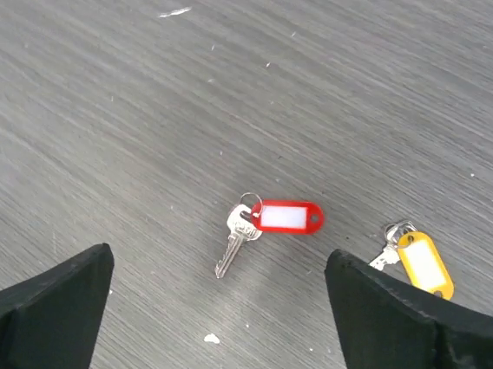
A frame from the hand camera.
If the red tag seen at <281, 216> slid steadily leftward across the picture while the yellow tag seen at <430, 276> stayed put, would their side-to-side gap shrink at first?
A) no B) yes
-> A
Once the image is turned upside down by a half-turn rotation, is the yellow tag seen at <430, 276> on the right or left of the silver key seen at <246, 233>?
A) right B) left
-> B
